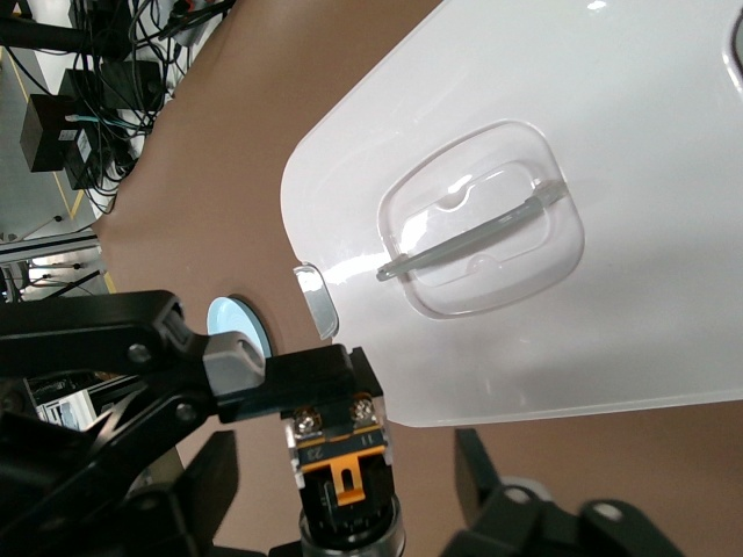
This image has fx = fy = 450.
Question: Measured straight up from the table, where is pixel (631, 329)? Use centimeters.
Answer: 15.0 centimeters

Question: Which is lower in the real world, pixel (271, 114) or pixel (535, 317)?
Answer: pixel (271, 114)

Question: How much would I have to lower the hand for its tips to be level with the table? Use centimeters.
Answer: 28.8 centimeters

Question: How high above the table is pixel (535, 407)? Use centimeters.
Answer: 15.0 centimeters

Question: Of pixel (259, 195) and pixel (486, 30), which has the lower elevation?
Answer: pixel (259, 195)

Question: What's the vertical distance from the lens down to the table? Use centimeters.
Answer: 38.1 centimeters

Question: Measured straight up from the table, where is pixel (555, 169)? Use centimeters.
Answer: 15.0 centimeters

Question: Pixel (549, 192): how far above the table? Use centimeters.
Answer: 15.3 centimeters

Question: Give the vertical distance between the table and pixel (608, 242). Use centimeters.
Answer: 15.1 centimeters

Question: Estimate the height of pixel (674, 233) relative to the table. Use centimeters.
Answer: 15.1 centimeters

